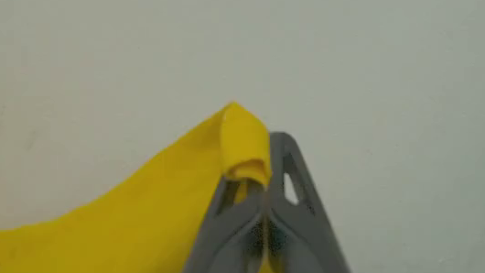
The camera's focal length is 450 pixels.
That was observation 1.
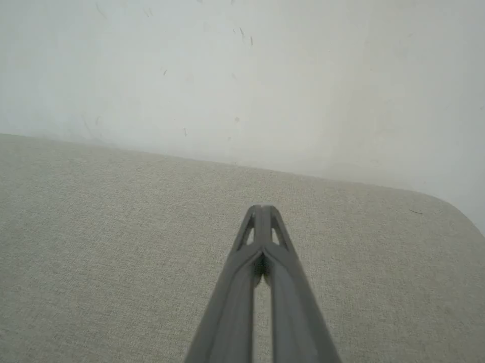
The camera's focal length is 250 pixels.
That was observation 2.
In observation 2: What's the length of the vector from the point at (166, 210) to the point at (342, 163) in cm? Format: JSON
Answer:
{"estimate_cm": 38.5}
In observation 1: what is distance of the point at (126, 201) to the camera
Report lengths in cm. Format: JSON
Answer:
{"estimate_cm": 19.2}
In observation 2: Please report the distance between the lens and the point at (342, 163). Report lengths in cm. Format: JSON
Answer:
{"estimate_cm": 53.3}
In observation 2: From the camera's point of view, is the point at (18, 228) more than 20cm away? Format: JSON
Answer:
{"estimate": true}
